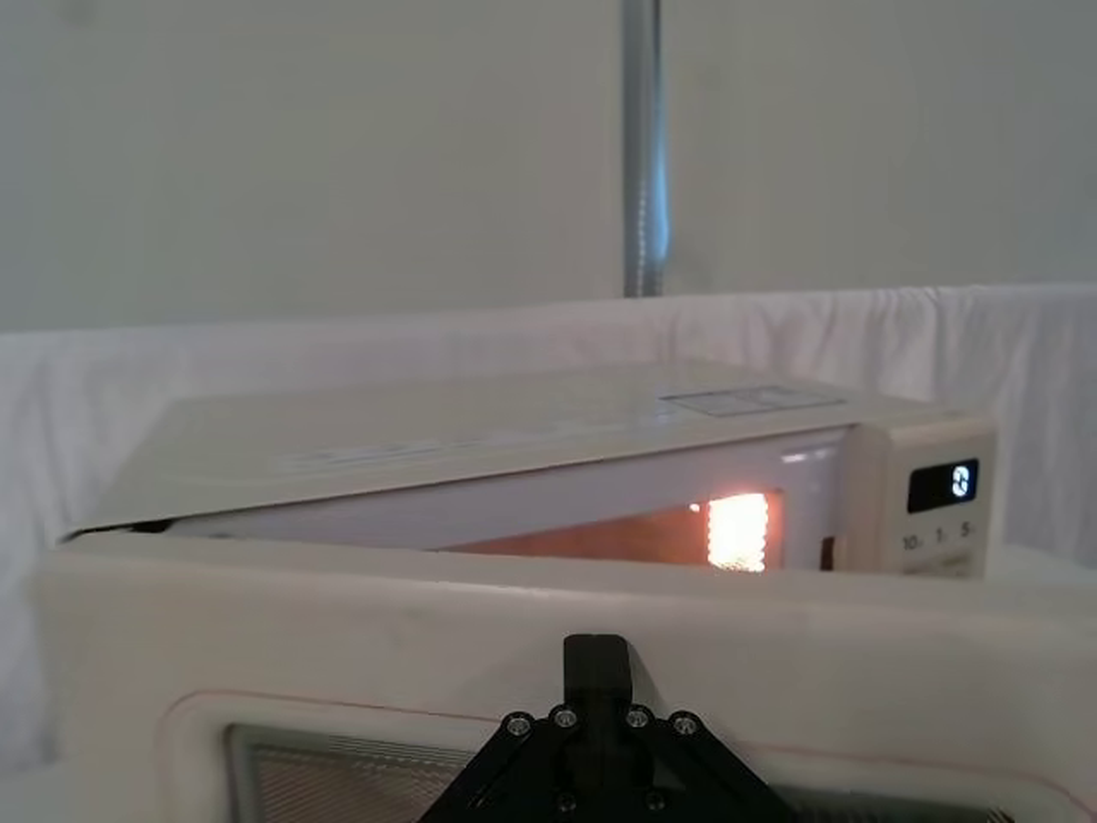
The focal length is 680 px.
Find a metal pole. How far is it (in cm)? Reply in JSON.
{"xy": [641, 148], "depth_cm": 89.5}
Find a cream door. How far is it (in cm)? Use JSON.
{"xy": [343, 635], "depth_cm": 18.6}
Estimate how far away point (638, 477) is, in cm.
30.7
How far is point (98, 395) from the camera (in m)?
0.52
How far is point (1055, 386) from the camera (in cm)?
89.4
